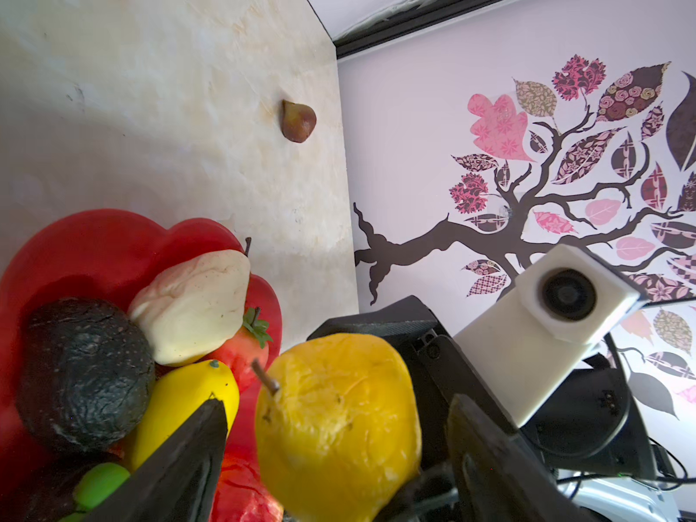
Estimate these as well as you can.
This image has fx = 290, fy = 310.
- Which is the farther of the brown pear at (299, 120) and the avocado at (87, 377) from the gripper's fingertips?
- The brown pear
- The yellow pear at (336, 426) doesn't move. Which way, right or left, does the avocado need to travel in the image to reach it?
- Right
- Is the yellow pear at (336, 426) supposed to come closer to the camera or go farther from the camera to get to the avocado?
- Farther
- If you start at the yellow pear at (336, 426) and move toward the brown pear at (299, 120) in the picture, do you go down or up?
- Up
